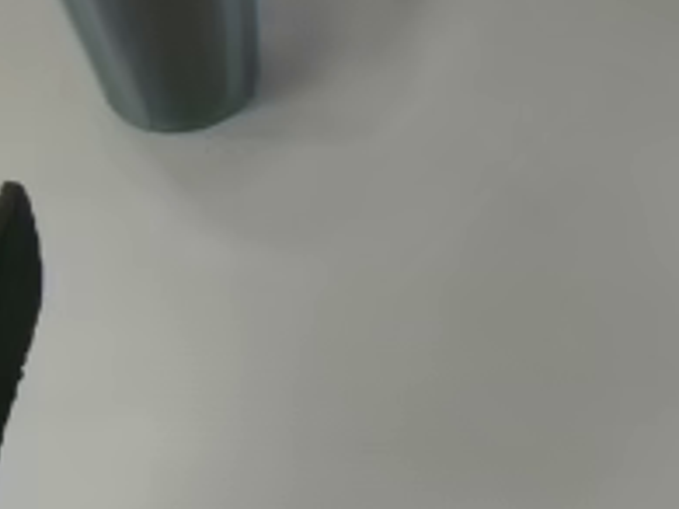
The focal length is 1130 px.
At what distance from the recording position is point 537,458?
40.6cm

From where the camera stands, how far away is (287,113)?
1.627ft

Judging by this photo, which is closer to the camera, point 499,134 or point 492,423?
point 492,423

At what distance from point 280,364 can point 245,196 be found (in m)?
0.080

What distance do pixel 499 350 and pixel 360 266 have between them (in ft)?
0.215

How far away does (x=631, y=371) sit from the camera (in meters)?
0.424

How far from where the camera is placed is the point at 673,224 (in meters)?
0.458

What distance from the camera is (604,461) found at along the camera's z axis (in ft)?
1.329

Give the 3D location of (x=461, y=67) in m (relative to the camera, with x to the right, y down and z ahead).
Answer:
(0.055, -0.083, 0.507)

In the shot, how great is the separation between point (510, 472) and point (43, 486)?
0.552ft

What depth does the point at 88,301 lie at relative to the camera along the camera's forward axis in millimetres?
448

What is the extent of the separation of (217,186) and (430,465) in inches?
5.92

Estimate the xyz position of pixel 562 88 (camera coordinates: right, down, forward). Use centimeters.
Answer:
(9.8, -7.2, 49.9)

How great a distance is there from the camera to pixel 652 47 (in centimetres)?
50.9

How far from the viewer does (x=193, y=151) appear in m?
0.487

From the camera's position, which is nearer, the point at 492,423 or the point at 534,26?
the point at 492,423

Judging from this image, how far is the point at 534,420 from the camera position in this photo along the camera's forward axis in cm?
41.5

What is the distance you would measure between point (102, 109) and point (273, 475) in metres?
0.189

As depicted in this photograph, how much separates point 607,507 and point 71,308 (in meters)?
0.217

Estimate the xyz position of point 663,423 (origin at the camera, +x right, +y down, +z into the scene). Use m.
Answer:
(0.119, 0.062, 0.412)
